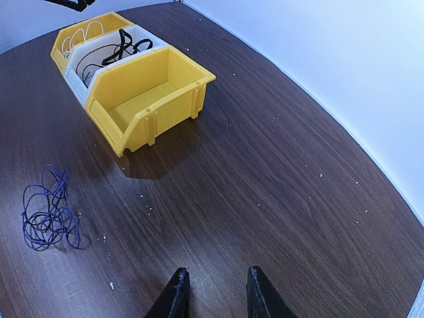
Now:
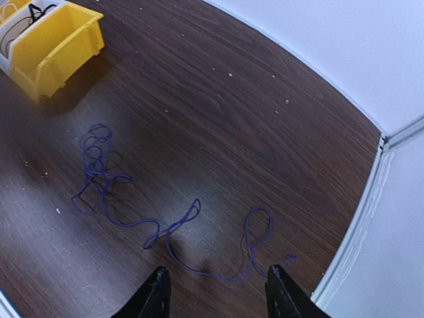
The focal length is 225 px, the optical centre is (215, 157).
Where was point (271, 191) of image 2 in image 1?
[342, 302]
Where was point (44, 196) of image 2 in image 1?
[97, 262]
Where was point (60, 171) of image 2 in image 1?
[123, 241]
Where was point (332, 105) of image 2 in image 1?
[400, 216]
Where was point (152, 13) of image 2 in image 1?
[246, 83]
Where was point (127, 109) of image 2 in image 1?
[216, 192]
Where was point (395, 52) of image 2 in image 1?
out of view
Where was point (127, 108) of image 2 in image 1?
[216, 191]
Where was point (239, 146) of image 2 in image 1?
[322, 255]
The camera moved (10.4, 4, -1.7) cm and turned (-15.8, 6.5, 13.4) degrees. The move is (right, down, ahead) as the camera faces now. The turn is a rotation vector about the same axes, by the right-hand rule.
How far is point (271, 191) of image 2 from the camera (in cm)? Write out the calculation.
Match in image 1: (342, 302)
Lens distortion: too large to triangulate
Depth: about 32.1 cm
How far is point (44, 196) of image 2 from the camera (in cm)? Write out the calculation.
Match in image 1: (97, 262)
Lens distortion: too large to triangulate
Depth: about 26.0 cm
